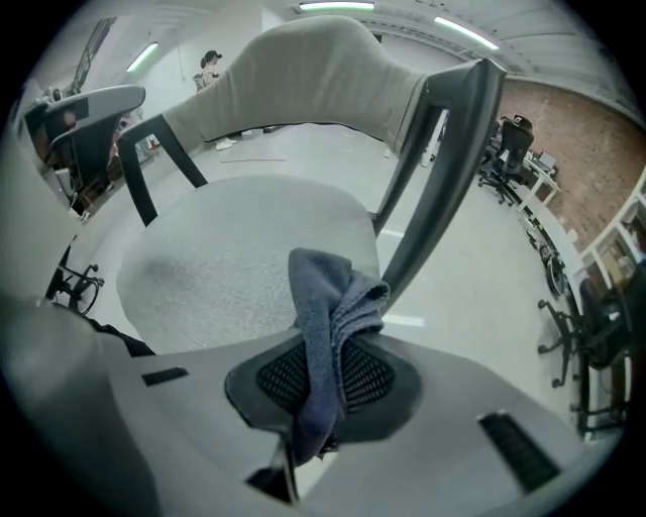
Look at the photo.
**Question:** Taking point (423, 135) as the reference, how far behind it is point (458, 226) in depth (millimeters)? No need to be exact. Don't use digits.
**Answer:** Eight hundred thirteen millimetres

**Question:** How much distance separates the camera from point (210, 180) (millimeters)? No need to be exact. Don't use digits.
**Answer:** One thousand two hundred thirty-four millimetres

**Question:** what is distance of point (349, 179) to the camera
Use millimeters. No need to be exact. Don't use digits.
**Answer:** One thousand one hundred ninety-seven millimetres

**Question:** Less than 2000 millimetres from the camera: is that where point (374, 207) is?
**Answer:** Yes

